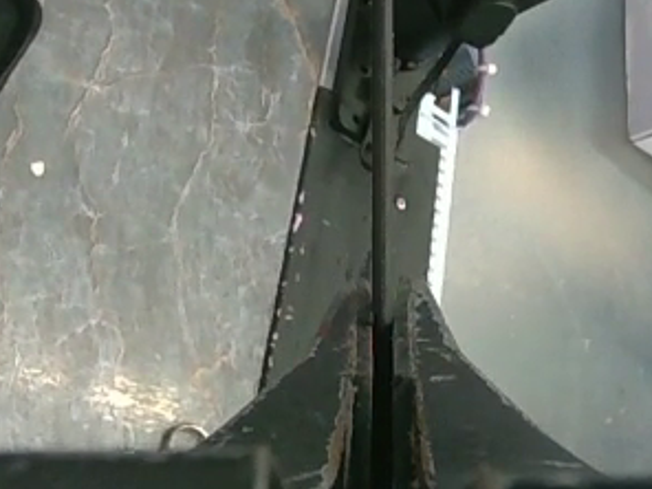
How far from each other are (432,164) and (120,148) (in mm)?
242

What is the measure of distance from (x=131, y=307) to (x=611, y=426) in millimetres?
424

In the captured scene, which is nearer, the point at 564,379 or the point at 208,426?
the point at 208,426

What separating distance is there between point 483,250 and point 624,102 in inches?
11.90

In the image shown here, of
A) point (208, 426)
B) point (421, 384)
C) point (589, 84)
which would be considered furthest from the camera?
point (589, 84)

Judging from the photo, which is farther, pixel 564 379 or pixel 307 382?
pixel 564 379

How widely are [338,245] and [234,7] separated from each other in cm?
16.1

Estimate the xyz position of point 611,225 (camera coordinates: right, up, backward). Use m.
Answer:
(0.257, 0.017, -0.760)

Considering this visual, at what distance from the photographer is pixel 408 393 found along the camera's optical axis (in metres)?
0.094

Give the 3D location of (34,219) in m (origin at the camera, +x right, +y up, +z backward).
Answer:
(-0.138, 0.013, -0.421)

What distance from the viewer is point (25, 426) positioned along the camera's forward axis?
39.9cm

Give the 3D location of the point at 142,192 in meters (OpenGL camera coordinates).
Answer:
(-0.096, 0.028, -0.462)

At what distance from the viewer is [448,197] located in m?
0.617

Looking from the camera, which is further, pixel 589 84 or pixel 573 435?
pixel 589 84

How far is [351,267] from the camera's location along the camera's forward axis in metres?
0.544

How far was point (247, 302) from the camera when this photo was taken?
0.490 metres

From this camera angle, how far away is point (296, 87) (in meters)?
0.551

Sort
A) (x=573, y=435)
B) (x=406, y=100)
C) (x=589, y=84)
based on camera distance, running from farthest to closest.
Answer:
(x=589, y=84) > (x=573, y=435) > (x=406, y=100)

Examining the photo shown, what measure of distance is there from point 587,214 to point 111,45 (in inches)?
17.39

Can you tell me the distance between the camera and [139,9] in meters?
0.485

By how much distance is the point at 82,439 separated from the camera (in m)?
0.415

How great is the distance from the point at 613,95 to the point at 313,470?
0.812 metres

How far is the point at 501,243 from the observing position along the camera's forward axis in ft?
2.125
